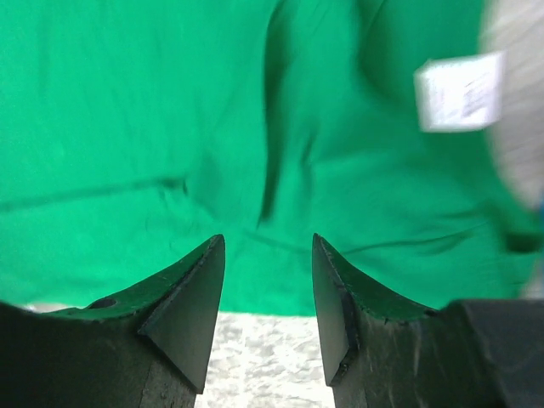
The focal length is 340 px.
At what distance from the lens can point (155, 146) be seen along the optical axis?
22.9 cm

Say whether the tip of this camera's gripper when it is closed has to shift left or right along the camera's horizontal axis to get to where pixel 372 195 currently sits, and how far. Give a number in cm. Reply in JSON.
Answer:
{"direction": "right", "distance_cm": 5.9}

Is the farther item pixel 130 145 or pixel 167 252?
pixel 167 252

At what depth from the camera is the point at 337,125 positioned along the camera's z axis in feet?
0.608

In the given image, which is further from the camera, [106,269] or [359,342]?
[106,269]

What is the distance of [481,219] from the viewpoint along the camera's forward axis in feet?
0.585

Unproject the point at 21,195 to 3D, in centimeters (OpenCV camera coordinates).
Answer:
(-22.8, -0.6, 29.2)

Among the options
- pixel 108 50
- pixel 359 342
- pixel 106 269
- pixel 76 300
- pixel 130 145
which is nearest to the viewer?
pixel 359 342

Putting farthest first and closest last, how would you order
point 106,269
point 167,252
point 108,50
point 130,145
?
point 106,269 > point 167,252 > point 130,145 > point 108,50

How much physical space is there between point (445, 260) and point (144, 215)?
20.9cm

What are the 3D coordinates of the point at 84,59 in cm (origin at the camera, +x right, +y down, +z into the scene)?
(-13.0, -9.5, 22.0)

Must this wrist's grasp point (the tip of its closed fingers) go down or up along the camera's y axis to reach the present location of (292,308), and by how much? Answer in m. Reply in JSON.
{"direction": "down", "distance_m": 0.059}

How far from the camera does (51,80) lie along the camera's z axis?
0.235 meters

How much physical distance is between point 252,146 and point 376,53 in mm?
87

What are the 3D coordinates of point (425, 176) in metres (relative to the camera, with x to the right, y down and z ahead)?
(0.079, -0.014, 0.180)

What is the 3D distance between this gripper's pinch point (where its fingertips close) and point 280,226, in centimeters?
7.0

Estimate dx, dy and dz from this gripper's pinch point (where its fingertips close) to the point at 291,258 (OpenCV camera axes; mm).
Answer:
(13, 20, 77)

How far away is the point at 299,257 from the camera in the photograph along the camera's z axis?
0.733 ft

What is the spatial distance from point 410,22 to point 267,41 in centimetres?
7.3

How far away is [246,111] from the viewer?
19.9 centimetres

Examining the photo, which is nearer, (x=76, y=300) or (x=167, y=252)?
(x=167, y=252)

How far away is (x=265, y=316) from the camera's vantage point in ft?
0.850

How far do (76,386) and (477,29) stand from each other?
19.0 centimetres

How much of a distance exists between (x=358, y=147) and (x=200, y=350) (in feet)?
0.433

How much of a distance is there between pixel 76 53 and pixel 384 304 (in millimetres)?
248

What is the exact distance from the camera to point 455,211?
0.181m

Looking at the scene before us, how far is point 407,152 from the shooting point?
0.179m
